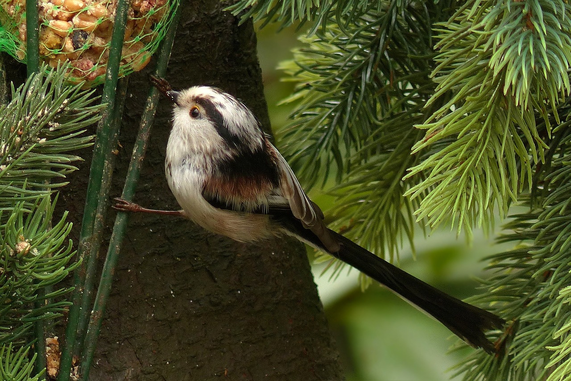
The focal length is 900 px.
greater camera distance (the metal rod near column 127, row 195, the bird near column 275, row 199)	the bird
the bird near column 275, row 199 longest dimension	15.0 cm
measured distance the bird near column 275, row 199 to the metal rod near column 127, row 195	7.2 cm
